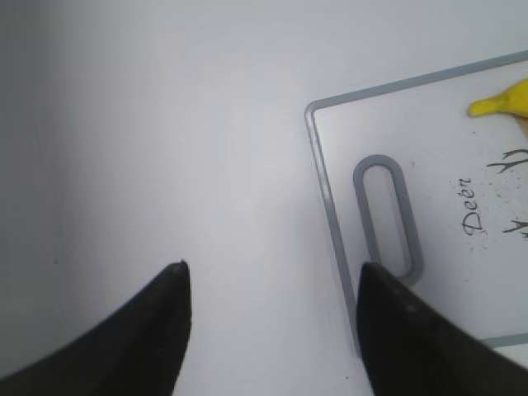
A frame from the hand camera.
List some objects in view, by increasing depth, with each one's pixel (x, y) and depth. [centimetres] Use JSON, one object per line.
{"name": "yellow banana", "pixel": [514, 101], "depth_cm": 30.4}
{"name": "white cutting board", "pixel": [475, 274], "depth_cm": 32.4}

